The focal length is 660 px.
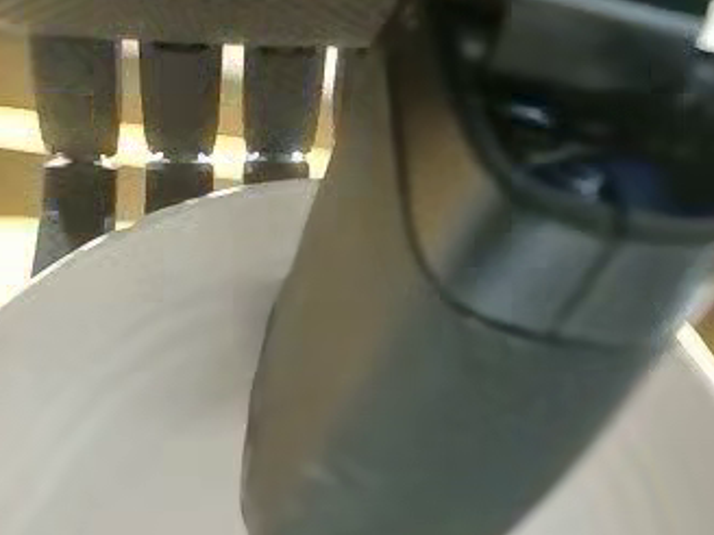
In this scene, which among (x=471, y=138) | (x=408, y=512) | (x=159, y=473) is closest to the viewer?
(x=471, y=138)

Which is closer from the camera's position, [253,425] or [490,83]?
[490,83]

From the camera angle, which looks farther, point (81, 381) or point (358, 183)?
point (81, 381)

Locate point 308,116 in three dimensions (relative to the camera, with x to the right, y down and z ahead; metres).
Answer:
(-0.009, -0.027, 0.119)

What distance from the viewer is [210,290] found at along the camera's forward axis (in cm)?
11.0

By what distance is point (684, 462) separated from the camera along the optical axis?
135 millimetres

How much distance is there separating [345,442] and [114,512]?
0.064 m

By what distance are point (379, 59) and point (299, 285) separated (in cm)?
2.9

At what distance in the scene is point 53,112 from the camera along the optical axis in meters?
0.109

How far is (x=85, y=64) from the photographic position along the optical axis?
100 mm

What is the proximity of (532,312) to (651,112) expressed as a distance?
0.020 metres

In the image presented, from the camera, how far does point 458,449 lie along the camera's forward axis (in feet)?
0.234

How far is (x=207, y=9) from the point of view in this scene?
0.243 feet

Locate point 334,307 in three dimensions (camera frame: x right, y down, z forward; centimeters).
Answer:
(-0.3, 0.4, 7.3)

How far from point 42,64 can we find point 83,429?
2.43 inches

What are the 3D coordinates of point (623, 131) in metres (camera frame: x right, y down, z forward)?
(0.022, -0.012, 0.059)

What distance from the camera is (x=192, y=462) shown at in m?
0.123

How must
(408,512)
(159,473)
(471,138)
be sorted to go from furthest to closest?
1. (159,473)
2. (408,512)
3. (471,138)

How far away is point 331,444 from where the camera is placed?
0.256ft

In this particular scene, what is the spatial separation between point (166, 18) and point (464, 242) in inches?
1.79

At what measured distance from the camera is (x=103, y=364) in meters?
0.109

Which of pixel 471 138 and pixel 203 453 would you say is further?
pixel 203 453
